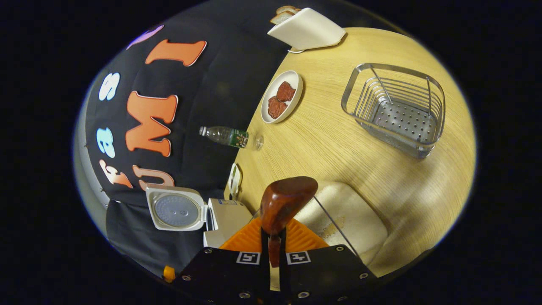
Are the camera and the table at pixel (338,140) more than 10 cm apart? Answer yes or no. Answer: yes
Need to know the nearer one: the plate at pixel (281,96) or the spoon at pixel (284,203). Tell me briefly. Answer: The spoon, I think.
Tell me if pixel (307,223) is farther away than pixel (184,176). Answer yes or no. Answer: no
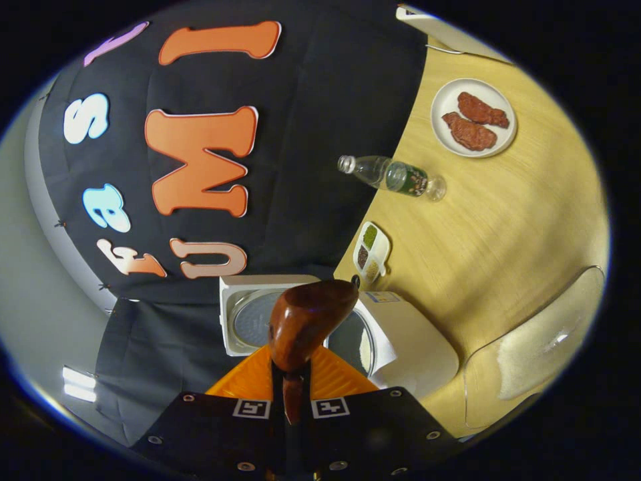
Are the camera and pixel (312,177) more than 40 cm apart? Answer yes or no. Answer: yes
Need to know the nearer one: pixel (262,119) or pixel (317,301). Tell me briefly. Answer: Pixel (317,301), I think.
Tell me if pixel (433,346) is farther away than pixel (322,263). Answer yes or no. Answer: no
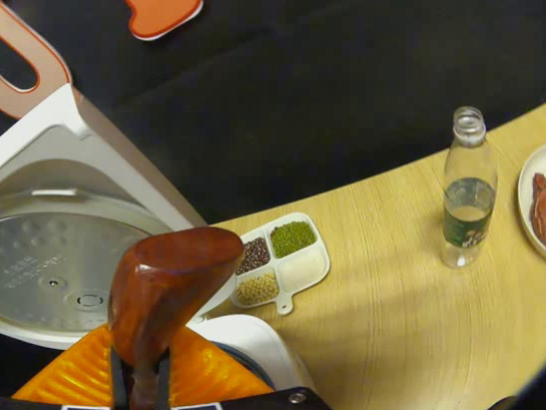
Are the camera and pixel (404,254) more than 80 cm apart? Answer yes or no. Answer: no
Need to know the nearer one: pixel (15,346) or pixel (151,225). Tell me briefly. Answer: Pixel (151,225), I think.
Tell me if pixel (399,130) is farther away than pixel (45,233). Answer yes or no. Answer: yes
